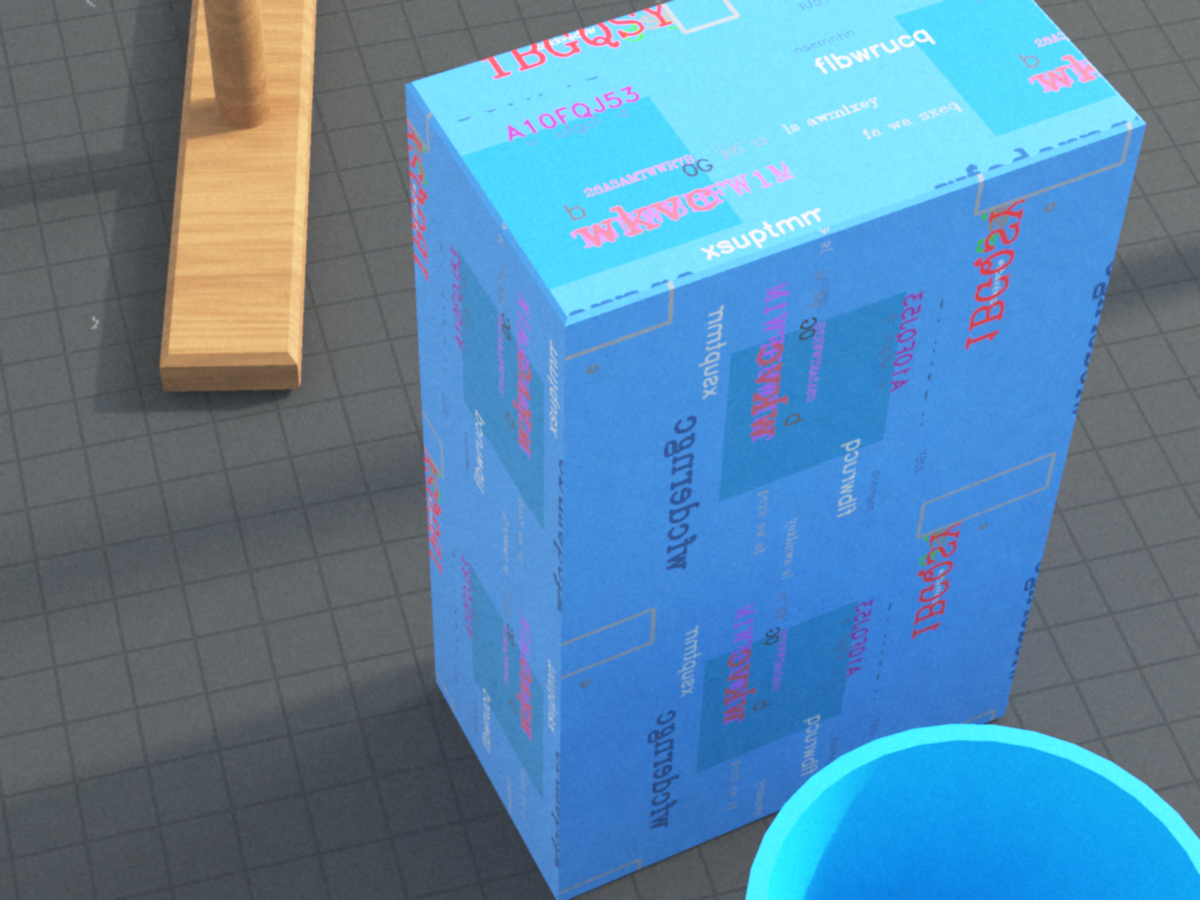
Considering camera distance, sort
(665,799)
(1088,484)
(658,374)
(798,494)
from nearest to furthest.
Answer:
(658,374)
(798,494)
(665,799)
(1088,484)

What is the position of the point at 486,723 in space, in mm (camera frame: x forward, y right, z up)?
(497, -22, -52)

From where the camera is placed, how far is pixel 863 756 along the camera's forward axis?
0.409 metres

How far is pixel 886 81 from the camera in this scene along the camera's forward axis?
405 millimetres

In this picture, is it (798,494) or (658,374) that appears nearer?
(658,374)

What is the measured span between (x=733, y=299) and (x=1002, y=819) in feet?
0.334

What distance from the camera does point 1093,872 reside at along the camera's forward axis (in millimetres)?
420

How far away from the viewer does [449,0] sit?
2.178 feet

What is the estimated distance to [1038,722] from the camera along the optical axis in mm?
523

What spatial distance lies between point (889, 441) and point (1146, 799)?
0.237 ft

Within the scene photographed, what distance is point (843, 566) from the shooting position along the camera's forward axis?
0.453 m

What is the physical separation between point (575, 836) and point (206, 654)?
0.097 metres

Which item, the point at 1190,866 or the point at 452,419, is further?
the point at 452,419

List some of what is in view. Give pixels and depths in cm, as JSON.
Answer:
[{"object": "box", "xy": [746, 392], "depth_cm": 40.3}]

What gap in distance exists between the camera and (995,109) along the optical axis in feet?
1.316

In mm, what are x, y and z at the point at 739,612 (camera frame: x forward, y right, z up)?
(448, 24, -28)

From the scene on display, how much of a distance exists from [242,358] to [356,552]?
0.175 ft

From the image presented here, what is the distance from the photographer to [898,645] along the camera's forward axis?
1.582 ft
